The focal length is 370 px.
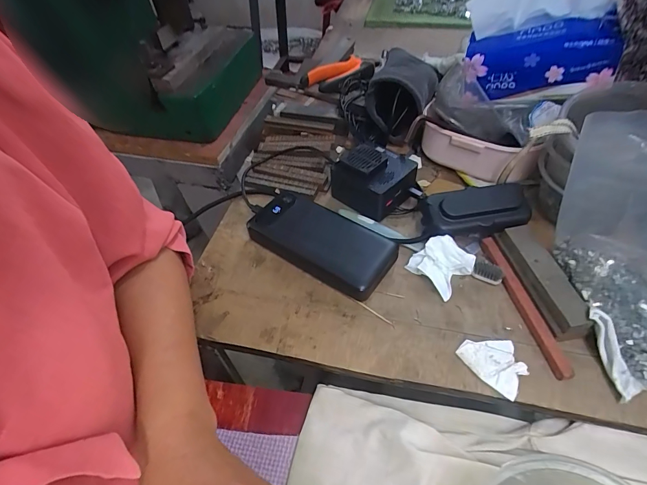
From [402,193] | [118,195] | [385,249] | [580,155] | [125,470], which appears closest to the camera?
[125,470]

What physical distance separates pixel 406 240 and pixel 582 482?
241 millimetres

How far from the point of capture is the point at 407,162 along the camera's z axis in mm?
429

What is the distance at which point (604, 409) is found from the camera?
287 mm

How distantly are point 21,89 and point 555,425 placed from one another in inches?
16.79

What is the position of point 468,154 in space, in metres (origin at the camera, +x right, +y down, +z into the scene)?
(0.171, -0.104, 0.435)

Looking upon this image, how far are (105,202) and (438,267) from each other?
289mm

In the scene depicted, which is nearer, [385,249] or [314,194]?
[385,249]

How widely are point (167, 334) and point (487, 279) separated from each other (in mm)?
291

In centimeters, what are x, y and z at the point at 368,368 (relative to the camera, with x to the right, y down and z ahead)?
(3.9, 11.0, 32.0)

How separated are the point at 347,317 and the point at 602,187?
9.39 inches

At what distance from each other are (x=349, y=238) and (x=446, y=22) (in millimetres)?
644

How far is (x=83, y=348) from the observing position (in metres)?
0.192

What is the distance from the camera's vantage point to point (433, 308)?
0.351 meters

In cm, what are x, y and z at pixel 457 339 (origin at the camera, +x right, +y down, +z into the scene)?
(12.0, 8.7, 33.1)

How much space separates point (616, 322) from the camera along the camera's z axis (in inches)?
12.05

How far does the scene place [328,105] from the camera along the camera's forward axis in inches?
21.44

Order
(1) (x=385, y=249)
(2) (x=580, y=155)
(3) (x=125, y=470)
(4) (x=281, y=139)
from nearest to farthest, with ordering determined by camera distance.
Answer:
(3) (x=125, y=470), (2) (x=580, y=155), (1) (x=385, y=249), (4) (x=281, y=139)

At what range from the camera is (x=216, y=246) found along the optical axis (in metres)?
0.418

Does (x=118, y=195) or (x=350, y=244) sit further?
(x=350, y=244)

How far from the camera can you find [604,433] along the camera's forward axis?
11.80 inches

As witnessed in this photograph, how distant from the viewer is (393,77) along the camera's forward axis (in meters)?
0.453

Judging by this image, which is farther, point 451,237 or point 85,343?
point 451,237
